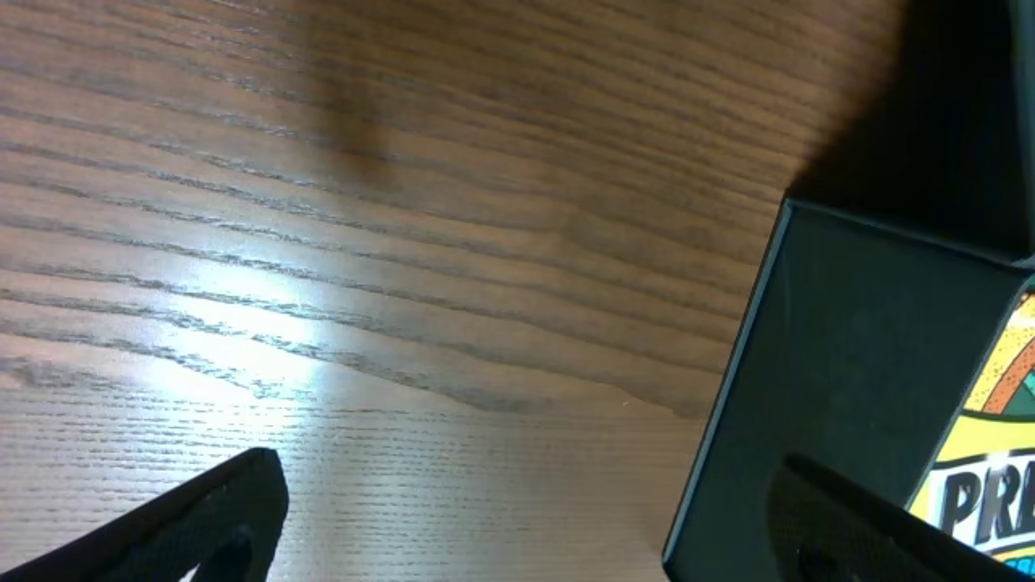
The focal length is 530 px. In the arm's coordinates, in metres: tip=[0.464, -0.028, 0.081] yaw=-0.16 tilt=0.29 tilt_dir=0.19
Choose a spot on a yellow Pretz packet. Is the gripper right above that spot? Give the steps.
Yellow Pretz packet: at (975, 495)
Spot straight below the gripper: (446, 301)
Gap right in the picture ≈ 0.140 m
Gap up in the picture ≈ -0.041 m
Picture right, in the arm's axes = (cos(yaw), sin(yaw)) = (cos(-0.16), sin(-0.16)) = (0.987, -0.159)
Picture up, in the arm's axes = (-sin(yaw), cos(yaw)) = (0.159, 0.987)
Move = gap right · picture right + gap up · picture up = 0.140 · (0.987, -0.159) + (-0.041) · (0.159, 0.987) = (0.132, -0.063) m
Goal = tip + move = (0.464, -0.028) + (0.132, -0.063) = (0.596, -0.091) m
Length of the move = √(0.132² + (-0.063)²) = 0.146 m
Lined up (within 0.02 m)? 0.146 ≥ 0.02, so no
